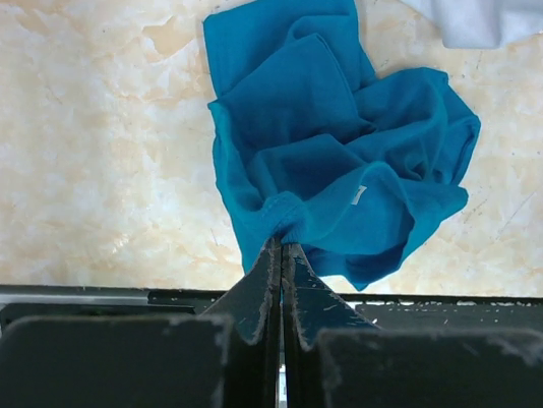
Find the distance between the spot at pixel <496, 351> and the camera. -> 3 centimetres
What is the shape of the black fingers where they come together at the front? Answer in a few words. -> Tapering to a narrow tip
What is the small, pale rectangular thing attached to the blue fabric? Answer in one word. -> Tag
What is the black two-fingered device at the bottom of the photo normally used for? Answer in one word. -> Gripping
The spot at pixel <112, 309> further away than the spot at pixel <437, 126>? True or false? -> true
